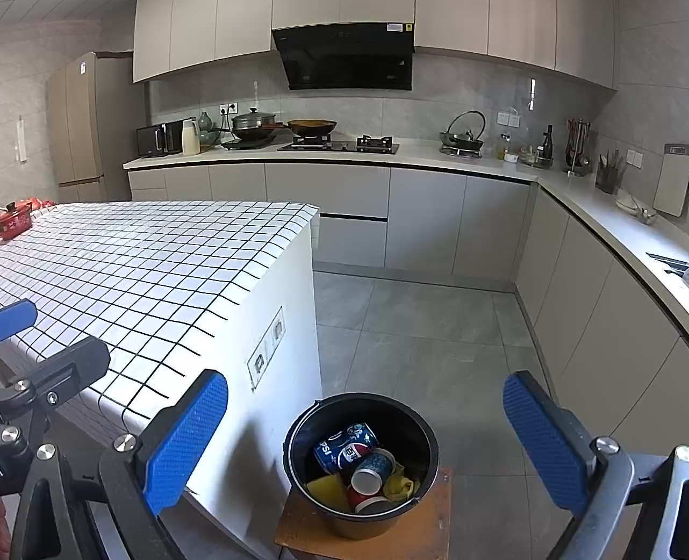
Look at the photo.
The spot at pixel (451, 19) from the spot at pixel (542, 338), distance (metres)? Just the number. 1.8
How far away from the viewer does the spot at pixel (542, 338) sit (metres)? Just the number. 1.4
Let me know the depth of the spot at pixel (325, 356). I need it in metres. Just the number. 1.6
